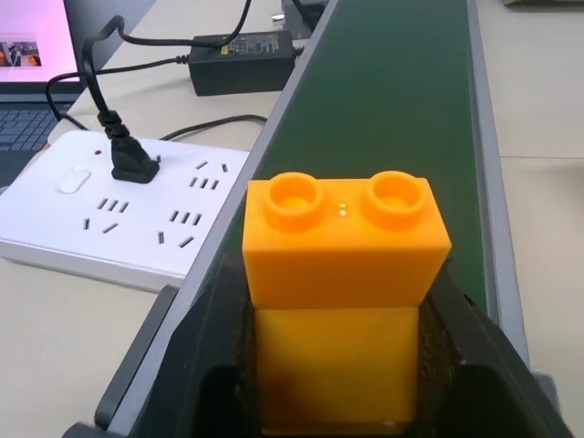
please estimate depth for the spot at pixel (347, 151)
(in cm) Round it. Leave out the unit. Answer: 15
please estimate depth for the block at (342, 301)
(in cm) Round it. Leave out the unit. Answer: 7
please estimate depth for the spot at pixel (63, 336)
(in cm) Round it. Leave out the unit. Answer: 18
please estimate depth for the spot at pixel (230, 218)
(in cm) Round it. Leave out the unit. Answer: 13
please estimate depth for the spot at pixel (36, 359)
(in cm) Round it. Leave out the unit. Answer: 17
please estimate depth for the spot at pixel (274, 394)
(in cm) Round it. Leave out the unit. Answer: 7
